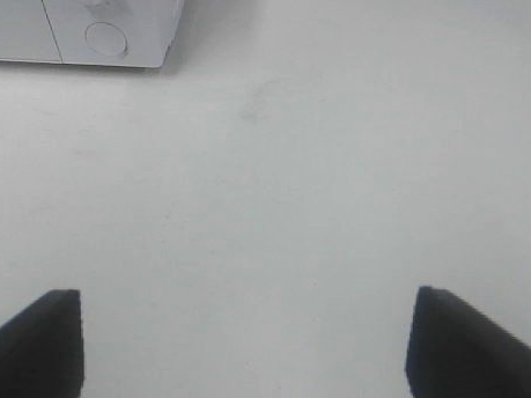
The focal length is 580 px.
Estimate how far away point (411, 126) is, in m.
0.487
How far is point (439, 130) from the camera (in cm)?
48.3
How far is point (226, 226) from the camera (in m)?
0.427
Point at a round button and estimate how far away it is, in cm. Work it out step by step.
Location: (107, 38)
Opposite edges: (86, 39), (126, 39)
Size in the image = 126 - 86 = 40 px
Real size ≈ 3.6 cm
Distance from the camera = focal length * real size / size in the image = 580 * 3.6 / 40 = 52.2 cm
